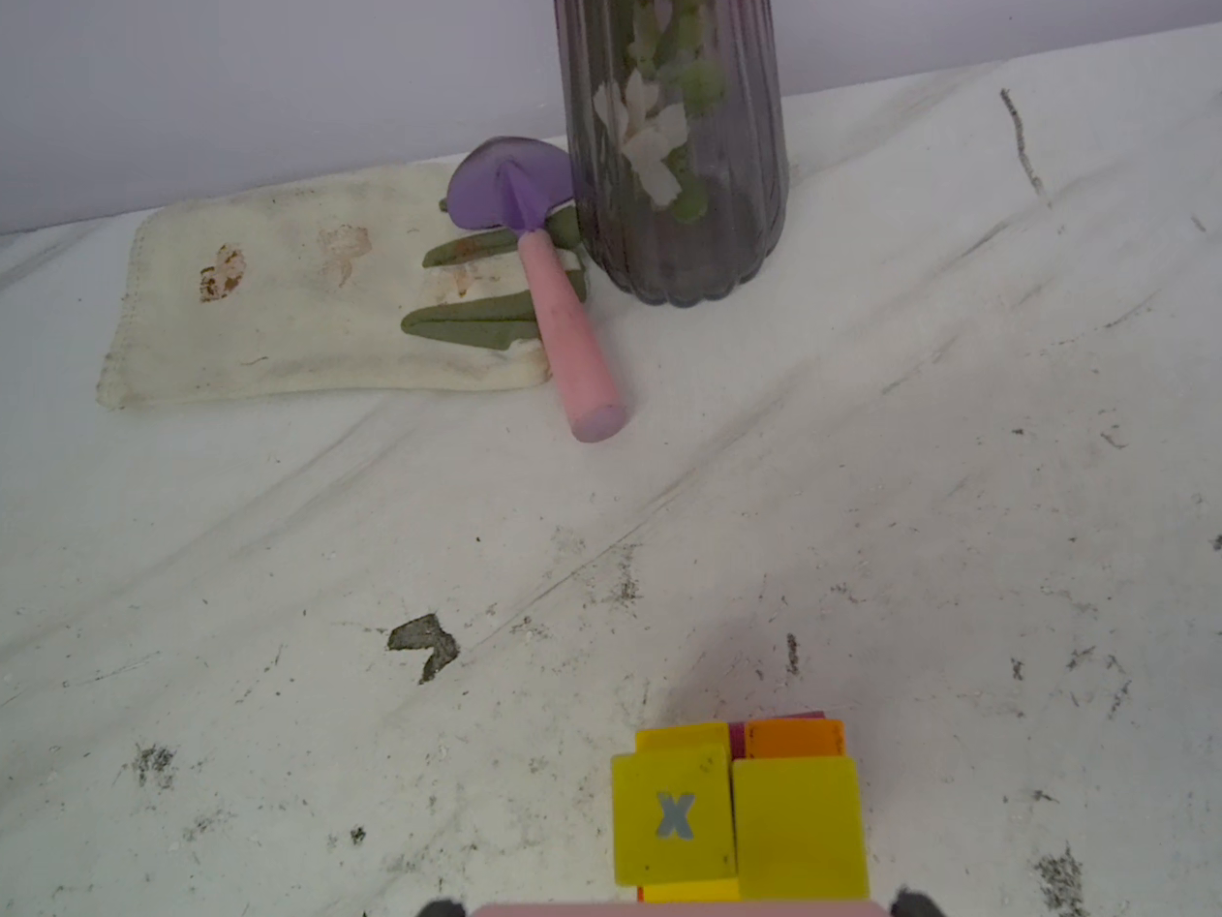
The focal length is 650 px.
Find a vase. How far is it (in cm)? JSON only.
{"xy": [667, 61], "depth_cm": 23.2}
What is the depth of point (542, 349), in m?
0.31
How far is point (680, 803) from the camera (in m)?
0.16
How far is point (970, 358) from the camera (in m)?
0.30
